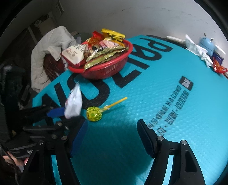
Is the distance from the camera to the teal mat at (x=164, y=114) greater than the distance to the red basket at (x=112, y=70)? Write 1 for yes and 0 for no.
0
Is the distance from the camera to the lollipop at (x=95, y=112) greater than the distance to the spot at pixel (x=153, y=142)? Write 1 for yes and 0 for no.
1
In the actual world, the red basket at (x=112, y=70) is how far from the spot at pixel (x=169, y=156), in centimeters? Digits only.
19.8
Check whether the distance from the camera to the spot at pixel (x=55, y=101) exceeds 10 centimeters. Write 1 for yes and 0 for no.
1
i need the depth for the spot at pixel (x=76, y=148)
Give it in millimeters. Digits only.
72
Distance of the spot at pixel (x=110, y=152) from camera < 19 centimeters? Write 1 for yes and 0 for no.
1
